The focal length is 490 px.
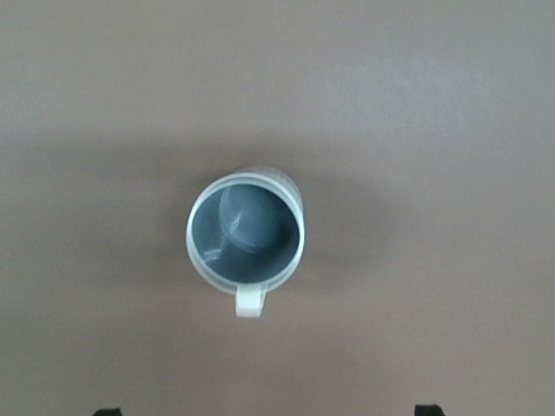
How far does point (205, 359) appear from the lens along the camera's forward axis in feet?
1.517

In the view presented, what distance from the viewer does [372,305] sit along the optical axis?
44.0 centimetres

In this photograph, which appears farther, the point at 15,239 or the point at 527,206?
the point at 15,239

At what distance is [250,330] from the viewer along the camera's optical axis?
1.488 feet

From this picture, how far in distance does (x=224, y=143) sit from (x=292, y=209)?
0.369ft

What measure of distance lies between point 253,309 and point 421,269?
0.521 feet

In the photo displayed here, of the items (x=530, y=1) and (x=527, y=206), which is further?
(x=527, y=206)

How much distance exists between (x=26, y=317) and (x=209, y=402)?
19.1 centimetres

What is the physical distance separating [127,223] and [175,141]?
8.5 cm

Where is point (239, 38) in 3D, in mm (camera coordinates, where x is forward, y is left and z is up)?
(410, 30, 137)

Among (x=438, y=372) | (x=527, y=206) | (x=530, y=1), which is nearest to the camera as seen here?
(x=530, y=1)

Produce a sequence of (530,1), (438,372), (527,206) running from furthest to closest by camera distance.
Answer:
(438,372)
(527,206)
(530,1)

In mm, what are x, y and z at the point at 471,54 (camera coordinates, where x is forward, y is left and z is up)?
(396, -157, 124)

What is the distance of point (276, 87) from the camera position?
1.359ft

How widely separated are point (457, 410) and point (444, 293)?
0.120 metres

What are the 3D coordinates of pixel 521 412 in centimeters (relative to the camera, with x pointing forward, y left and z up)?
(44.5, -23.2, -19.5)

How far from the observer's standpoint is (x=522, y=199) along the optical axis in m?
0.412

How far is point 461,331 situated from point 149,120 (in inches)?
13.14

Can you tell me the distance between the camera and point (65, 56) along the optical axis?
1.395 feet

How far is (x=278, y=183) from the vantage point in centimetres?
35.5

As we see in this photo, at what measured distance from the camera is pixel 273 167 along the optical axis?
42.6cm

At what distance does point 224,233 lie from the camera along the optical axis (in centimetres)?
42.9

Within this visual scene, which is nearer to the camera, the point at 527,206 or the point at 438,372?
the point at 527,206
